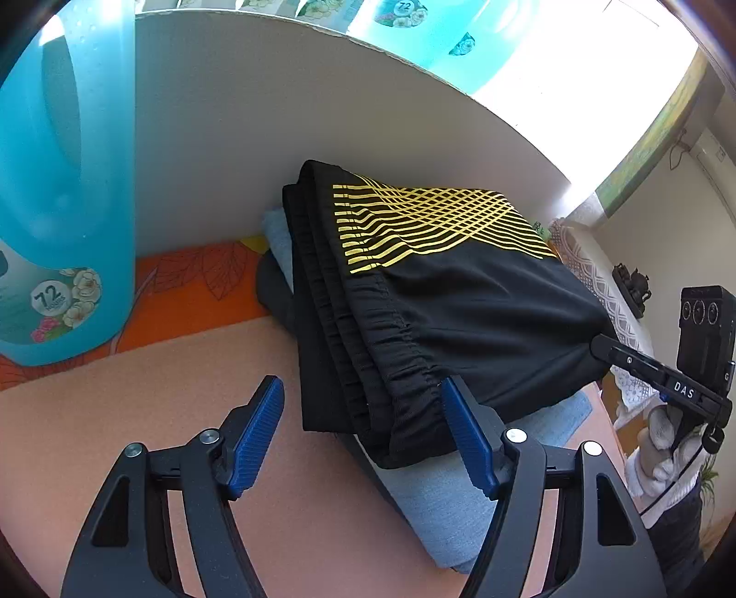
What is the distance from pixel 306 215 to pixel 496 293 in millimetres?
139

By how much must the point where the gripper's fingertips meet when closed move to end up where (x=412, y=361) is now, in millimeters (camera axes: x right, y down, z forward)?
(24, -8, 2)

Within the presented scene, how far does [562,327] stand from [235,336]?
0.735ft

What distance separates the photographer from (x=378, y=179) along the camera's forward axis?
0.261 metres

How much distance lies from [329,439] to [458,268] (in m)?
0.133

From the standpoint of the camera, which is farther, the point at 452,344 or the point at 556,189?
the point at 556,189

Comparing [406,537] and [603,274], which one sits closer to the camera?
[406,537]

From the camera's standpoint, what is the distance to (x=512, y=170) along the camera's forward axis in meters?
0.360

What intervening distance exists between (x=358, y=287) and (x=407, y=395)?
62mm

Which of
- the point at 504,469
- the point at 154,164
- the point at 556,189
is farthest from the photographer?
the point at 556,189

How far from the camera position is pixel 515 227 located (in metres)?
0.243

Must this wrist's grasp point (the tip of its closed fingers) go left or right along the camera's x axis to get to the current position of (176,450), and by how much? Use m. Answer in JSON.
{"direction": "left", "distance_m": 0.058}

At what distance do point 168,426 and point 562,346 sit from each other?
0.257 m

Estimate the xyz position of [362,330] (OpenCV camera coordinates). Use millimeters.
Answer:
(0, 12, 139)

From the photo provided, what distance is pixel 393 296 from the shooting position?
15.3 cm

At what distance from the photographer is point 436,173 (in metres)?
0.293

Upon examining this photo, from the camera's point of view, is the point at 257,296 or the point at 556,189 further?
the point at 556,189

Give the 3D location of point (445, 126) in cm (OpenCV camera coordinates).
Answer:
(8.2, -17.9, 23.4)

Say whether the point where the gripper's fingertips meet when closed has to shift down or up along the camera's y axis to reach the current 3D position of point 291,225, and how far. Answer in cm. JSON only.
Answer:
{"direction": "up", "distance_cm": 8.9}

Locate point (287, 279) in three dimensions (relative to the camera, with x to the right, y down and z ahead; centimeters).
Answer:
(-5.0, -1.7, 18.3)

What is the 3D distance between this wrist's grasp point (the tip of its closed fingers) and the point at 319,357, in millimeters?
30

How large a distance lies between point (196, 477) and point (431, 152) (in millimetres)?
313

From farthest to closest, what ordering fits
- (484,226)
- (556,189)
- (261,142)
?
(556,189) > (484,226) > (261,142)

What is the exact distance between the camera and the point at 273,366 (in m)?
0.170

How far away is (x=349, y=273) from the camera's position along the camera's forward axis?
0.503ft

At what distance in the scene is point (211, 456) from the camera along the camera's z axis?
63 millimetres

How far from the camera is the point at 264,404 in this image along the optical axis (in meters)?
0.090
